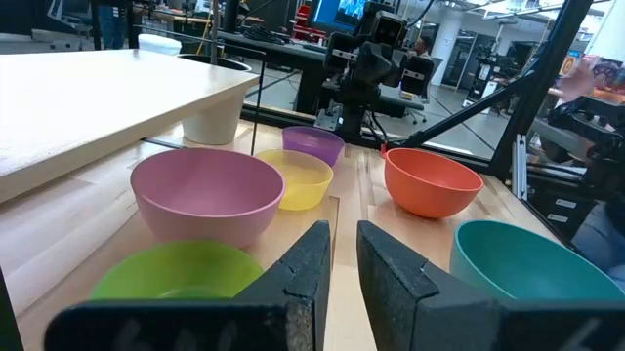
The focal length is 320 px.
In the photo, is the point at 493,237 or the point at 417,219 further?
the point at 417,219

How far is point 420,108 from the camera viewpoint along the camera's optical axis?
1059 mm

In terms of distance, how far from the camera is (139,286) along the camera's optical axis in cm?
24.4

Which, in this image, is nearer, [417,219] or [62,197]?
[62,197]

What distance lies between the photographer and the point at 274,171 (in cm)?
35.2

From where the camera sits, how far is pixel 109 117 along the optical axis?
0.215 metres

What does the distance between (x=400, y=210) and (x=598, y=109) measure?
55.5cm

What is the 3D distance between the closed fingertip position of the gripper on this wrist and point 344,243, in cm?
28.4

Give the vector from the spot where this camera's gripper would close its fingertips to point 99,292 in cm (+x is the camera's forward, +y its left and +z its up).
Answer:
(10.6, 15.9, -5.9)

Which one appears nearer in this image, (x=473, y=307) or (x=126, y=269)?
(x=473, y=307)

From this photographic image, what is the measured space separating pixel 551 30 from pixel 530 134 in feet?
0.702

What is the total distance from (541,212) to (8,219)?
0.940m

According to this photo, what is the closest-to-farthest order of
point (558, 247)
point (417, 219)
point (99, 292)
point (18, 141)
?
point (18, 141)
point (99, 292)
point (558, 247)
point (417, 219)

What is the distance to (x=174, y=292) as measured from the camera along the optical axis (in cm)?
26.5

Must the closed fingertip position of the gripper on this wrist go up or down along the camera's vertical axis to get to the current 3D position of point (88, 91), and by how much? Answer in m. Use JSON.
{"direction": "up", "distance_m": 0.091}

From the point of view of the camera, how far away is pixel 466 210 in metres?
0.540

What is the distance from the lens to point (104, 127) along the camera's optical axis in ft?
0.651

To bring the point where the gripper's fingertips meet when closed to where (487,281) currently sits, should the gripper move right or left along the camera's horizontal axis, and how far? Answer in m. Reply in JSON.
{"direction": "right", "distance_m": 0.127}

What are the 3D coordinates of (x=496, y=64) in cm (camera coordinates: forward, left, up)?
(383.5, -221.6, 139.6)

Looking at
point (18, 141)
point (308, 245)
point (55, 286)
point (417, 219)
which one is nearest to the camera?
point (308, 245)

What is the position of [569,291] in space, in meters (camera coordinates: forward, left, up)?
(0.311, -0.253, -0.112)

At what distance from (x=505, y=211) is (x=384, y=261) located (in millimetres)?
593

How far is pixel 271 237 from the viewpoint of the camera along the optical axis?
0.369 m

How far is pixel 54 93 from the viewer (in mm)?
236

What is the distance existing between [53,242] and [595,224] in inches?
40.49

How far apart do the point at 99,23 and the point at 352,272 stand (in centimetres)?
501.8

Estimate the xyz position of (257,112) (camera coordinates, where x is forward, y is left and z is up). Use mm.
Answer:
(702, 129, 147)
